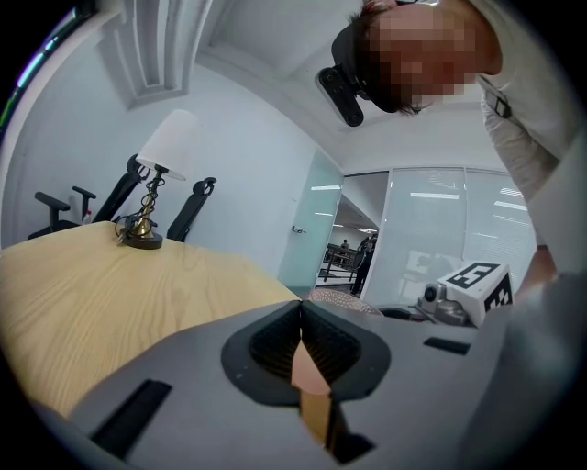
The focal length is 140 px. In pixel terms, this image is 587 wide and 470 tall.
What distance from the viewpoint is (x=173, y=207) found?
1.066 meters

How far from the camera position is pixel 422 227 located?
4.489ft

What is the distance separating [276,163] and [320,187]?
84.6 cm

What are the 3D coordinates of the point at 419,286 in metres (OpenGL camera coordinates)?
(1.483, -0.633, -1.255)

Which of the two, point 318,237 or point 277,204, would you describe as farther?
point 318,237

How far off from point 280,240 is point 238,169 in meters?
1.031

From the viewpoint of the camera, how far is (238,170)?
55.48 inches

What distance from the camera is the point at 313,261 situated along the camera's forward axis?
230.1 centimetres

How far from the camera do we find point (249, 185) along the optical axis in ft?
4.987

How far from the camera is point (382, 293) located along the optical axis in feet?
5.125

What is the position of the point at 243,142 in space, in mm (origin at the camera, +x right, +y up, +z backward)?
(-599, 1058, -1372)

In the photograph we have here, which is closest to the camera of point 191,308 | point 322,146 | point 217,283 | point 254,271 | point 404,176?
point 191,308

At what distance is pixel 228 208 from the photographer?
1.416m

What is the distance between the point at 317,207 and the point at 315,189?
0.282m

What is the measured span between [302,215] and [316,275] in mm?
1134

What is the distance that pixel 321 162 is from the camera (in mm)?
2123

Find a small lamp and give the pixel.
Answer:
[152,196]

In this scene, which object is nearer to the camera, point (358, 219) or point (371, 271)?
point (371, 271)
